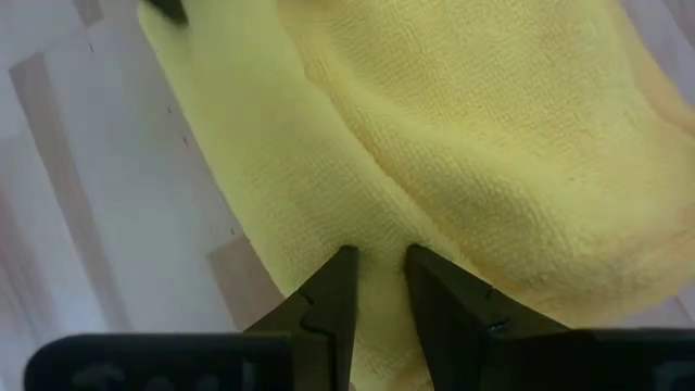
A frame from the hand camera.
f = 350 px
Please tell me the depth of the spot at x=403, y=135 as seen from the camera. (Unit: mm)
That's 103 millimeters.
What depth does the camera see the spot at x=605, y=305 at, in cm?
10.2 centimeters from the camera.
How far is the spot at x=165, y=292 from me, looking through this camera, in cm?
I'd estimate 12.6 centimeters.
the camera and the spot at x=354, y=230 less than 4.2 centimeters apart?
No.
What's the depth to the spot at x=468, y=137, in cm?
Looks like 10.4 centimeters.
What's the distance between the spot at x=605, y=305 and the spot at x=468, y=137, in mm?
Close to 64 millimeters.
